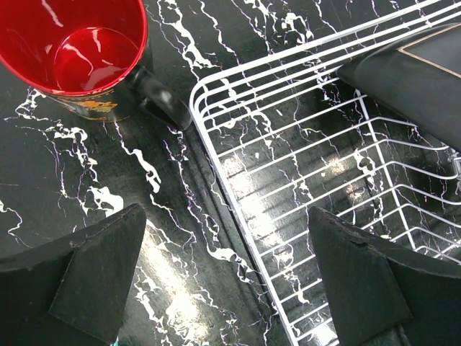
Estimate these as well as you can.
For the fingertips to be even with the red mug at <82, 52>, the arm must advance 19.7 centimeters.
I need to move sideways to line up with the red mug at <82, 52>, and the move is 15.2 centimeters to the left.
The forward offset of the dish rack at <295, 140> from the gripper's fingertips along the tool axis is 17.5 centimeters.
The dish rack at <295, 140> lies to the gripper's right.
